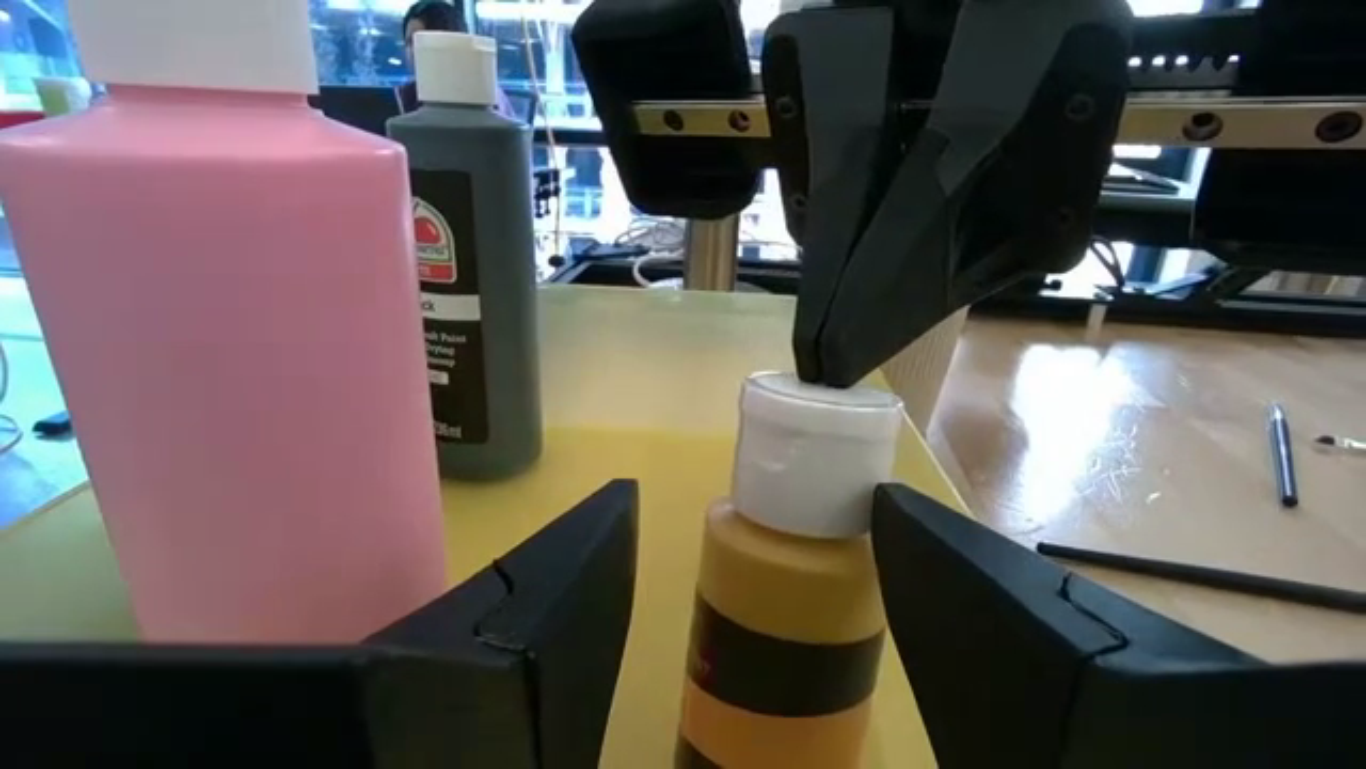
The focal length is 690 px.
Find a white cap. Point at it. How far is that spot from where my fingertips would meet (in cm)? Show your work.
Where the fingertips would meet: at (753, 512), depth ≈ 11.0 cm
White cap: at (818, 430), depth ≈ 10.3 cm
Forward = object depth − fingertip depth = 10.3 − 11.0 = -0.7 cm
Right of the fingertips ≈ 0.9 cm
Down from the fingertips ≈ -1.3 cm
Total distance = √(forward² + right² + down²) = √((-0.7)² + 0.9² + (-1.3)²) = 1.7 cm
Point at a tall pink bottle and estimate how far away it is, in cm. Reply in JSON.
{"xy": [205, 206], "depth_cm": 8.1}
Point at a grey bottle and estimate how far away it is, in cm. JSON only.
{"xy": [466, 146], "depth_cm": 23.1}
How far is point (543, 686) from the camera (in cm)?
6.2
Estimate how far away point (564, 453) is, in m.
0.29
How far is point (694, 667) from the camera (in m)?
0.12
